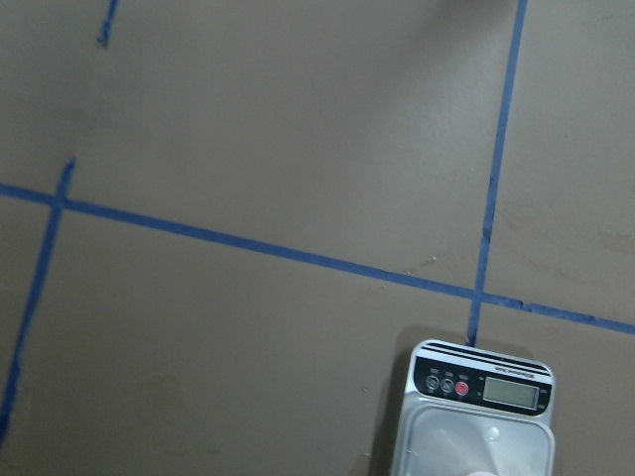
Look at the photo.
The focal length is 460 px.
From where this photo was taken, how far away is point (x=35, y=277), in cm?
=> It's about 40cm away.
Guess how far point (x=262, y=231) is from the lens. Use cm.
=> Approximately 43cm.
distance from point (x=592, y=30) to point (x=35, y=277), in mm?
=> Around 616mm, point to point.
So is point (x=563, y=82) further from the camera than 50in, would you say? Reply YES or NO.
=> NO.
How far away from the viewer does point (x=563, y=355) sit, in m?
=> It's about 0.47m away.
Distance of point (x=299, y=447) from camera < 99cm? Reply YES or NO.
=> YES.
